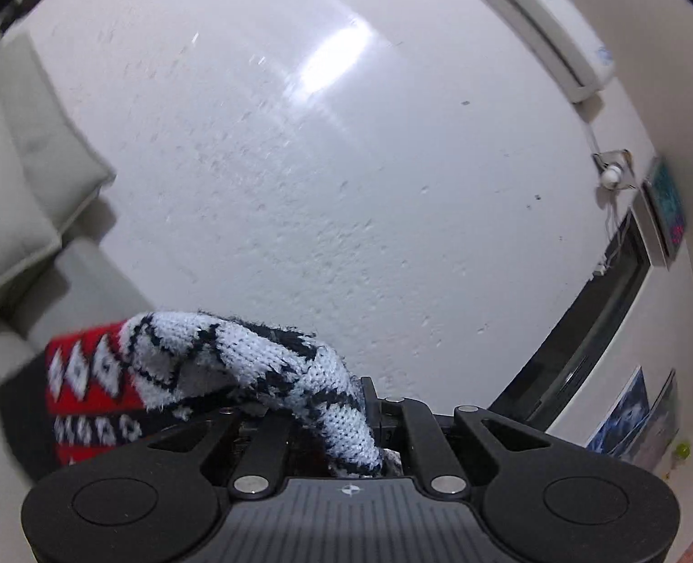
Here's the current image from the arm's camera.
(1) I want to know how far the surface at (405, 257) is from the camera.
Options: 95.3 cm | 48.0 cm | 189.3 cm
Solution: 95.3 cm
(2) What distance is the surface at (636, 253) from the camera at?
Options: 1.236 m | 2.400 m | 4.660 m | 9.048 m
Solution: 2.400 m
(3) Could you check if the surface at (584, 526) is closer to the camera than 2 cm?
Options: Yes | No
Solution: No
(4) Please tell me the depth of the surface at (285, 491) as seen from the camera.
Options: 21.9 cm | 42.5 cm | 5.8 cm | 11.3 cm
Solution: 5.8 cm
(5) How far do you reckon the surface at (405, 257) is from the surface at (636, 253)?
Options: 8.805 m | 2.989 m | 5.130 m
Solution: 2.989 m
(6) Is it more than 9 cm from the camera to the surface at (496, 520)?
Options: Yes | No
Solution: No
